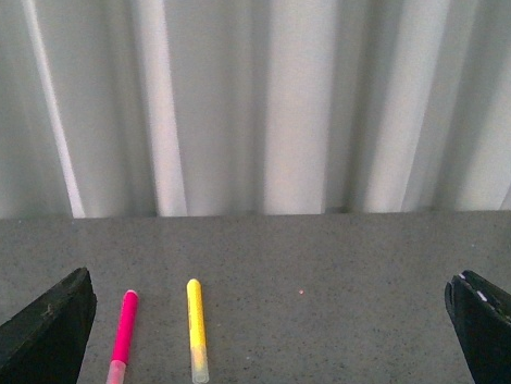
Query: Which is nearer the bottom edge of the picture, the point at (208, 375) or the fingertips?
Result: The point at (208, 375) is closer to the bottom edge than the fingertips.
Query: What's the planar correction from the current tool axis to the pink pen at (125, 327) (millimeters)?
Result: Go 116 millimeters to the left and 283 millimeters down.
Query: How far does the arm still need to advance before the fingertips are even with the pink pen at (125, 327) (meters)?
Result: The pink pen at (125, 327) is 0.24 meters ahead.
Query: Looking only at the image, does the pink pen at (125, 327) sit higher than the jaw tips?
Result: No.
